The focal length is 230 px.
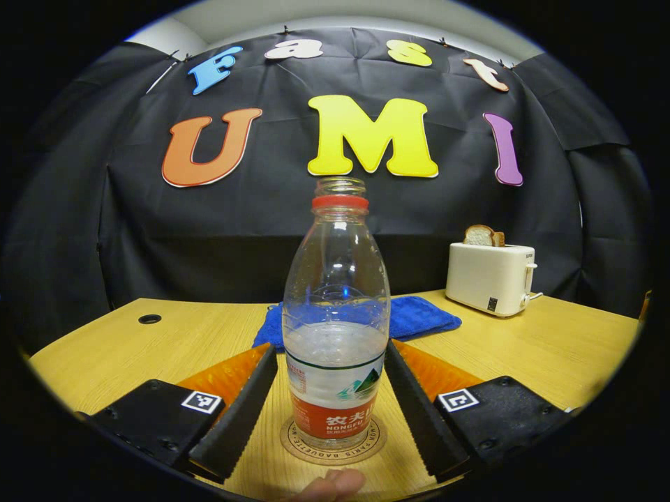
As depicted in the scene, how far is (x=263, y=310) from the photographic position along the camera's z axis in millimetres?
435

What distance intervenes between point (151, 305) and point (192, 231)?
0.241 m

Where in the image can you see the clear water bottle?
(336, 328)

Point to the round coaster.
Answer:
(294,443)

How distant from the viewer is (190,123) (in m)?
0.464

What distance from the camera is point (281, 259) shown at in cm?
47.7

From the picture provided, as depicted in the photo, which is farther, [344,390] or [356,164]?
[356,164]

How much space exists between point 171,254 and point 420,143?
0.724m

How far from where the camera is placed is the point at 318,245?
103mm

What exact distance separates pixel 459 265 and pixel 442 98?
0.621m

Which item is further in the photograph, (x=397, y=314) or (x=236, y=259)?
(x=236, y=259)

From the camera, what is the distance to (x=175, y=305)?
1.376 ft

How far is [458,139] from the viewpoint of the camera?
0.506m

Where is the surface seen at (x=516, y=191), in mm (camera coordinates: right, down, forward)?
(579, -220, 513)

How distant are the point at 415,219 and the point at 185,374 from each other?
55.6 cm

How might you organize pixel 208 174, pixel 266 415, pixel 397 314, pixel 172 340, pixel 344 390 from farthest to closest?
pixel 208 174 > pixel 397 314 > pixel 172 340 > pixel 266 415 > pixel 344 390

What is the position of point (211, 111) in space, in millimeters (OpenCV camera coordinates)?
(-377, -486, 476)

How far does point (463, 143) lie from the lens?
1.659 feet

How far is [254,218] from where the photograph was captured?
0.465m
